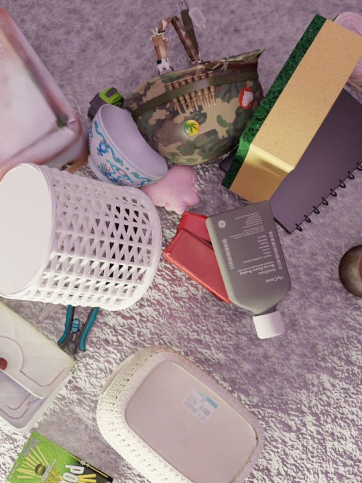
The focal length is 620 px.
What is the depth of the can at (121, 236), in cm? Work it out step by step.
Edge pixels: (118, 196), (124, 288)
Physical size: about 14.8 cm
Apparent size = sqrt((124 - 118)^2 + (288 - 196)^2) = 92 px
Distance from the camera = focal length * physical size / apparent size = 620 * 14.8 / 92 = 99.7 cm
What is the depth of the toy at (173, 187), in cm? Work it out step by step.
Edge pixels: (153, 203), (196, 174)
Physical size: about 8.2 cm
Apparent size = sqrt((196 - 153)^2 + (203 - 174)^2) = 52 px
Distance from the camera = focal length * physical size / apparent size = 620 * 8.2 / 52 = 97.8 cm
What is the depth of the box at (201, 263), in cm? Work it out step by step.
Edge pixels: (198, 213), (222, 301)
Physical size: about 13.6 cm
Apparent size = sqrt((222 - 198)^2 + (301 - 213)^2) = 91 px
Distance from the camera = focal length * physical size / apparent size = 620 * 13.6 / 91 = 92.7 cm
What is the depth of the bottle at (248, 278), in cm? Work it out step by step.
Edge pixels: (236, 208), (272, 337)
Physical size: about 17.8 cm
Apparent size = sqrt((272 - 236)^2 + (337 - 208)^2) = 134 px
Distance from the camera = focal length * physical size / apparent size = 620 * 17.8 / 134 = 82.4 cm
